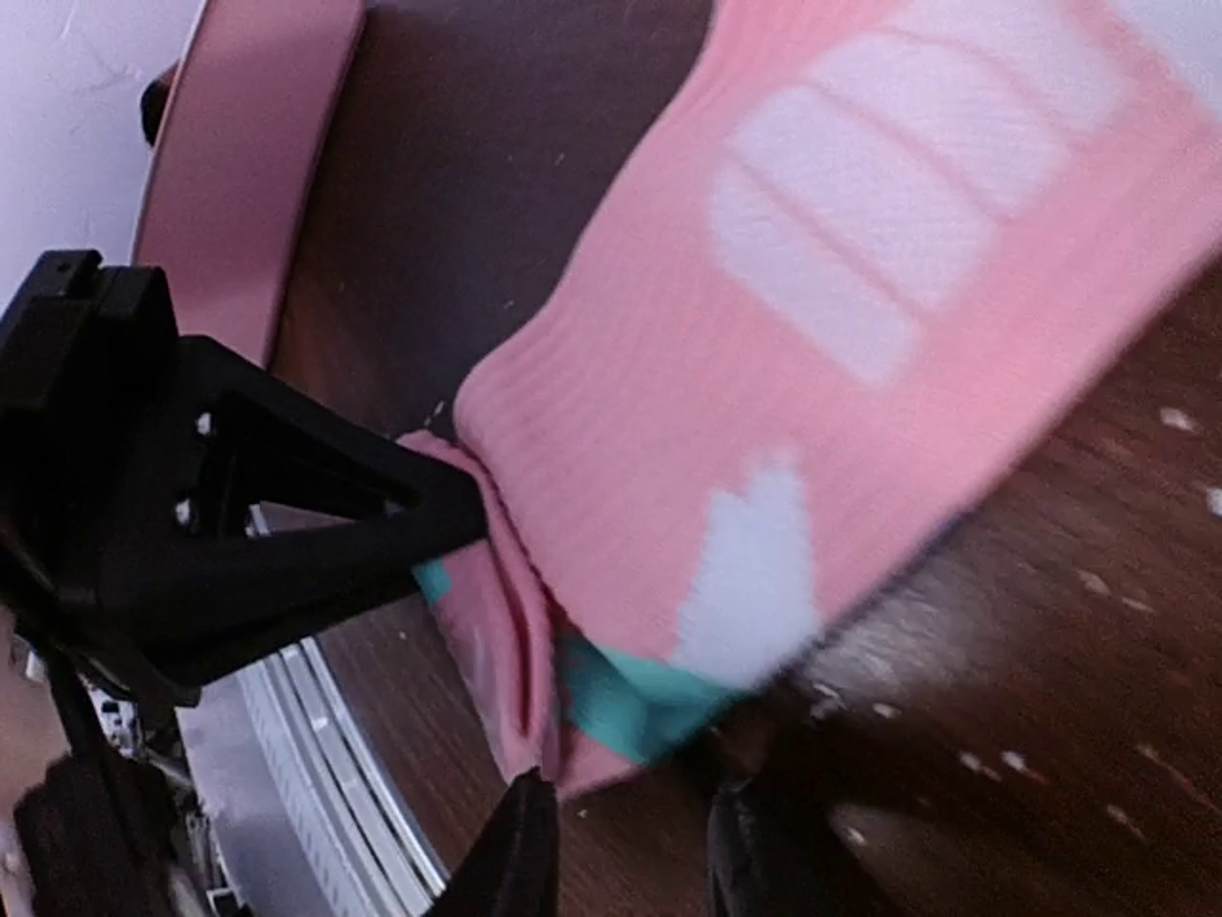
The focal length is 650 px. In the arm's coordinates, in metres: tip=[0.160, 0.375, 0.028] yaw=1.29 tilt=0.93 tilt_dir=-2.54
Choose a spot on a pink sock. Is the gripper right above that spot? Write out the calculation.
Pink sock: pixel (902, 218)
Where the gripper would land: (703, 771)
Error right in the image ~ 0.043 m
Error up in the image ~ 0.084 m
Image right, in the arm's axes = (cos(yaw), sin(yaw)) = (cos(1.29), sin(1.29)) = (0.277, 0.961)
Image up, in the arm's axes = (-sin(yaw), cos(yaw)) = (-0.961, 0.277)
Move = error right * image right + error up * image up = 0.043 * (0.277, 0.961) + 0.084 * (-0.961, 0.277) = (-0.069, 0.065) m
Goal = tip + move = (0.160, 0.375) + (-0.069, 0.065) = (0.091, 0.440) m
Distance to move = sqrt((-0.069)**2 + 0.065**2) = 0.095 m
Lined up (within 0.02 m)? 0.095 >= 0.02, so no
